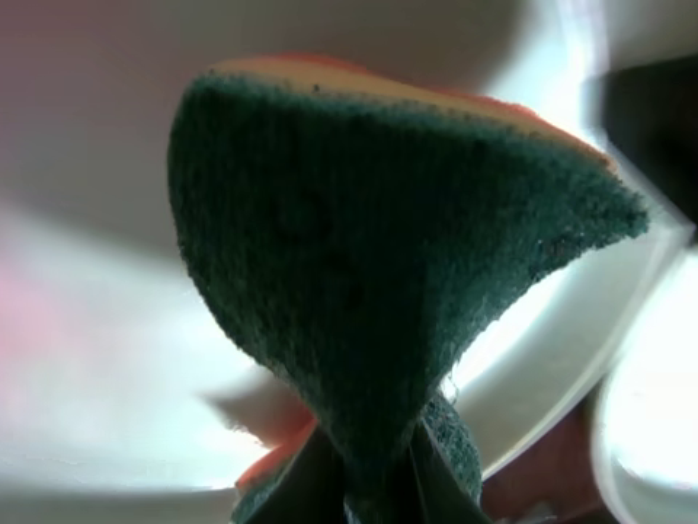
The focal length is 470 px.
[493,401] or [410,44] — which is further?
[493,401]

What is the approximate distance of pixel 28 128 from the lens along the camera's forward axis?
0.08 metres

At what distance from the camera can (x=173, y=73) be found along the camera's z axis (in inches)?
3.24

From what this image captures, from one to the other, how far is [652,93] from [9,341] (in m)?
0.14

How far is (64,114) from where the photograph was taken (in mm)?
81

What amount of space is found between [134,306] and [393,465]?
0.07 m

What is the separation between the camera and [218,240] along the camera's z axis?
6.7cm

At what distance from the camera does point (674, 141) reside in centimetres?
8.2

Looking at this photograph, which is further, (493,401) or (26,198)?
(493,401)

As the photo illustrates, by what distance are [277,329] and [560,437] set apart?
0.14m

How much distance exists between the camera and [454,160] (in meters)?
0.06

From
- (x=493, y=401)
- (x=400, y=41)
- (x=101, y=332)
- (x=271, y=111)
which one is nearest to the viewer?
(x=271, y=111)

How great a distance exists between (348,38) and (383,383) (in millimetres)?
57

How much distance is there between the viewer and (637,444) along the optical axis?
0.18 m

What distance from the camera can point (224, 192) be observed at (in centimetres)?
6.3

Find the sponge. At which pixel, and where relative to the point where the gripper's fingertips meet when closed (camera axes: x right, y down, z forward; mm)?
(381, 249), offset (1, -35, -36)

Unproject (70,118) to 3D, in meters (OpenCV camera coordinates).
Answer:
(-0.047, -0.024, 0.082)

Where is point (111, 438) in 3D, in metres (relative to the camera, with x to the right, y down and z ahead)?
(-0.059, 0.044, 0.120)
